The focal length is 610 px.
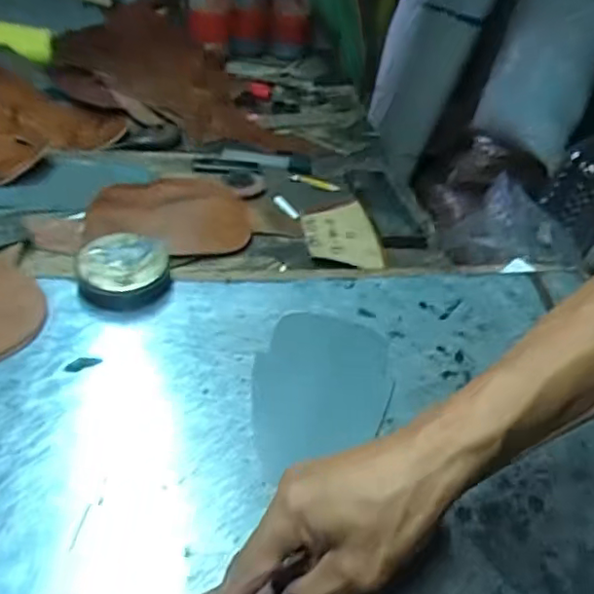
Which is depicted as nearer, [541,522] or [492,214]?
[541,522]

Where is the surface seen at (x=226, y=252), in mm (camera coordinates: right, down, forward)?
(-70, -44, 605)

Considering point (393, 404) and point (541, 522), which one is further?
point (393, 404)

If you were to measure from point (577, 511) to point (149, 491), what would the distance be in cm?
28.1

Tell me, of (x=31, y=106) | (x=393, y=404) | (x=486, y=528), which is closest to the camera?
(x=486, y=528)

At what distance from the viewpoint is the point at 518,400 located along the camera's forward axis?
0.308m

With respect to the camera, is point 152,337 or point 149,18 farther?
point 149,18

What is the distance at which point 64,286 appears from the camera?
0.512 meters

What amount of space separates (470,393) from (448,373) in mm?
157

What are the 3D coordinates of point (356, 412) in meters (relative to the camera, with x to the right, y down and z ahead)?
(0.044, 0.085, 0.449)

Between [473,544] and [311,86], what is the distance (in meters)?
0.819

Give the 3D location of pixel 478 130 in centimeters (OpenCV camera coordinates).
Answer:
(58.5, -53.5, 195.5)

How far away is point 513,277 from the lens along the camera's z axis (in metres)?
0.568

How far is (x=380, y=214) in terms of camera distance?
2.226 feet

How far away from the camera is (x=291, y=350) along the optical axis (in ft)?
1.600

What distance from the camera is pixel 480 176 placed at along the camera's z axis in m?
1.976

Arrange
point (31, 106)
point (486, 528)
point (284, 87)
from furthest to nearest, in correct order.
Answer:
point (284, 87) → point (31, 106) → point (486, 528)

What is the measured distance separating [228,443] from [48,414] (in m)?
0.127

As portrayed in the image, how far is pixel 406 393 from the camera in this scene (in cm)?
46.4

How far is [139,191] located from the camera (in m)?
0.643

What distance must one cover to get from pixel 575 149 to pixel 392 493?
5.676 ft

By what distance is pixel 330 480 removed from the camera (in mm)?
307

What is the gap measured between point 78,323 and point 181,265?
5.00 inches
